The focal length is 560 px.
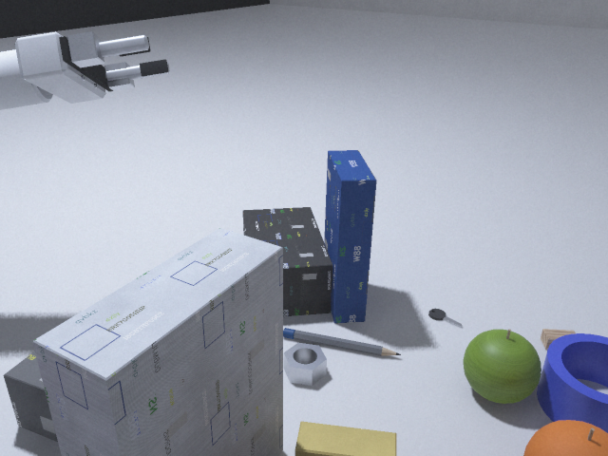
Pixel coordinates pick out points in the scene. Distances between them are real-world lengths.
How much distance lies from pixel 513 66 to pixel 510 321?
1.674m

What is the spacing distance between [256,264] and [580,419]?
33.3 centimetres

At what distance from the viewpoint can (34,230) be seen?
0.835 meters

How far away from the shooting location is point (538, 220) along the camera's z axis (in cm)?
89.5

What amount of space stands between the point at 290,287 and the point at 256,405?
0.753 ft

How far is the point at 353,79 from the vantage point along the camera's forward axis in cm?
182.6

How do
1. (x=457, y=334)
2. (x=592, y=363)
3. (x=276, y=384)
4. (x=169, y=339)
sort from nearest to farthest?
(x=169, y=339) < (x=276, y=384) < (x=592, y=363) < (x=457, y=334)

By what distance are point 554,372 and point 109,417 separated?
0.397m

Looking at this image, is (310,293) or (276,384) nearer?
(276,384)

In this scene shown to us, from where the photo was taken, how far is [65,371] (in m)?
0.287

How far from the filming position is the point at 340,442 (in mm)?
453

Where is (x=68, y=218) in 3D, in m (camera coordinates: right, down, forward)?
(-0.369, -0.014, 0.871)

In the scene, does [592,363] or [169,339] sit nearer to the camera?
[169,339]

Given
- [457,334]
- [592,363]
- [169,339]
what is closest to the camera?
[169,339]

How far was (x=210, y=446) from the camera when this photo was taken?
36.9 cm

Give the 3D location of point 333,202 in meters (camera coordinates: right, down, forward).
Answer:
(0.033, -0.028, 0.612)

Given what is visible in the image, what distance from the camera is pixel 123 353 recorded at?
0.284 metres

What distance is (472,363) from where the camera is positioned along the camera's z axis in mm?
519

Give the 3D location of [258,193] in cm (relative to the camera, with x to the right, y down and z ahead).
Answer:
(-7.9, -6.1, 97.4)

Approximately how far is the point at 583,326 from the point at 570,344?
4.92 inches

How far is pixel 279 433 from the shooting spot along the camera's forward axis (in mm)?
464

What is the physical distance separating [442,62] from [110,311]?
203.9 cm
